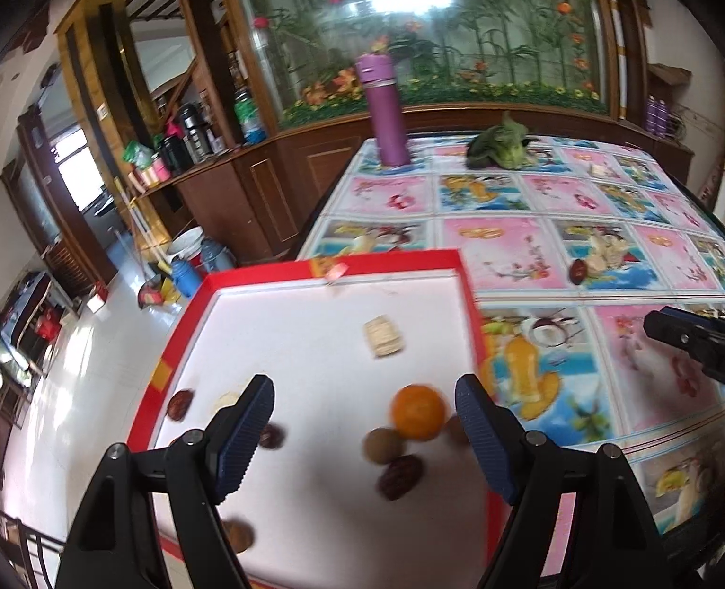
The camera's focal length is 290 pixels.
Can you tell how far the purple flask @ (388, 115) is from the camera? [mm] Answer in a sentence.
The camera depth at the purple flask @ (388, 115) is 447mm.

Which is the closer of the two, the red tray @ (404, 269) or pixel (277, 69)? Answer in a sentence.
Of the red tray @ (404, 269) and pixel (277, 69), the lower depth value goes to the red tray @ (404, 269).

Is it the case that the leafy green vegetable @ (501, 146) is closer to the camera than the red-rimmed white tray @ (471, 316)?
no

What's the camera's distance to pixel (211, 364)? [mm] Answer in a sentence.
Looking through the camera, pixel (211, 364) is about 231mm away.

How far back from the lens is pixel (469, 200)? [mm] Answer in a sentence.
The distance from the camera to pixel (469, 200) comes out to 369mm.

